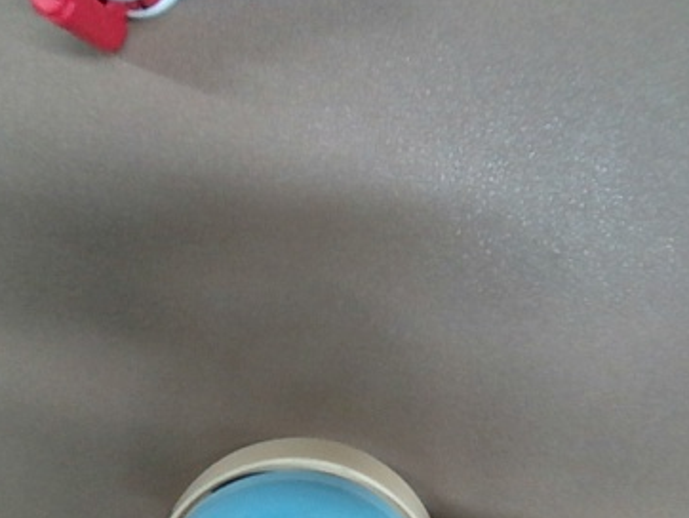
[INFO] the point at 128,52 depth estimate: 0.15 metres
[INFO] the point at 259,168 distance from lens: 0.16 metres
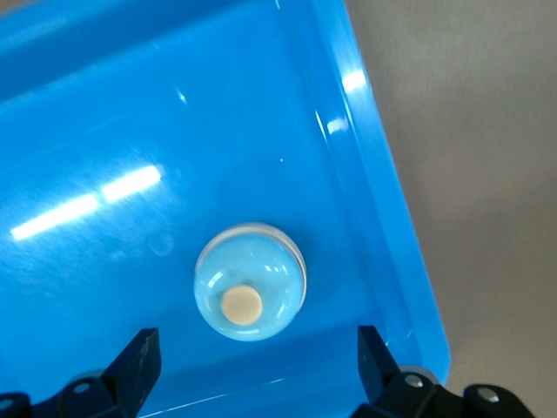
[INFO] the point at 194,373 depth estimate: 0.22 metres
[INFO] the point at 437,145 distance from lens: 0.19 metres
